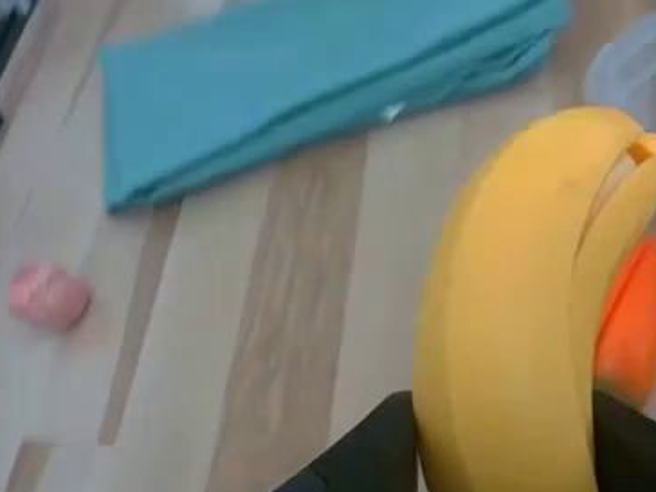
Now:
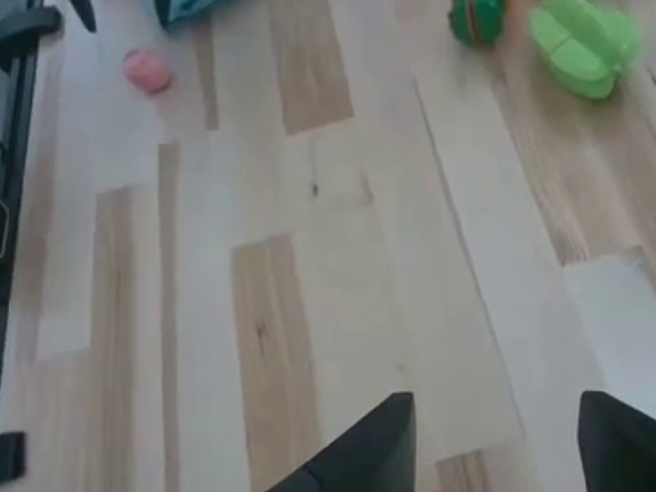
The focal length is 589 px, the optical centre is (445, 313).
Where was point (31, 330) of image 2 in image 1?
out of view
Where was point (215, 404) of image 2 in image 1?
out of view
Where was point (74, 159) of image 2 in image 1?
out of view
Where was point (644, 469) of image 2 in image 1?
on the gripper
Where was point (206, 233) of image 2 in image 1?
out of view
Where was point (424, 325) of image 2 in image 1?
out of view
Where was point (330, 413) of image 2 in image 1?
out of view
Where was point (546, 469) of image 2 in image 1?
out of view
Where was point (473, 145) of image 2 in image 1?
out of view
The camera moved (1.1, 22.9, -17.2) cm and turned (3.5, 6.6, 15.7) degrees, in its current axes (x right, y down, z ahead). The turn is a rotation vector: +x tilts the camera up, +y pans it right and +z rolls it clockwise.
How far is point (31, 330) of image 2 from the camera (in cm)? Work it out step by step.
Same point in image 1: out of view, so can't triangulate
Estimated depth ≈ 34.0 cm
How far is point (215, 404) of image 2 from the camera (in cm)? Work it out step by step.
Same point in image 1: out of view, so can't triangulate
Estimated depth ≈ 30.3 cm
